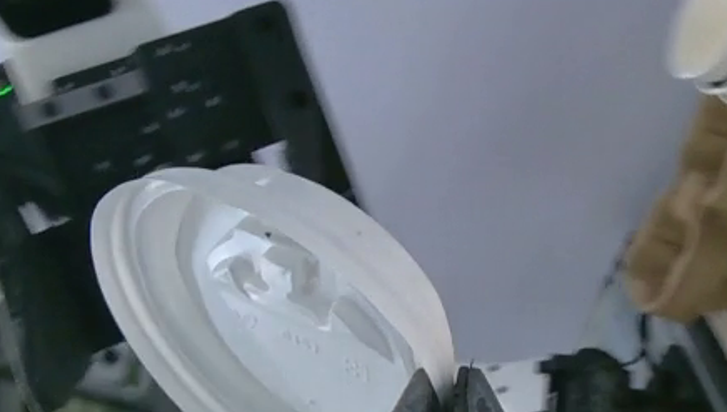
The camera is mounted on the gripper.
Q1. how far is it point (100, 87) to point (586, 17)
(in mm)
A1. 579 millimeters.

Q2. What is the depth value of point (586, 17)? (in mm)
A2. 746 millimeters.

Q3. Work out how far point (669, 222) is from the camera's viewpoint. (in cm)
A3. 62.1 centimeters.

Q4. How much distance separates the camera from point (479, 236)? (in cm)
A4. 86.9 centimeters.

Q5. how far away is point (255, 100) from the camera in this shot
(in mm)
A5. 295 millimeters.

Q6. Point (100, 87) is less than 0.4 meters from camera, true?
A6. Yes.

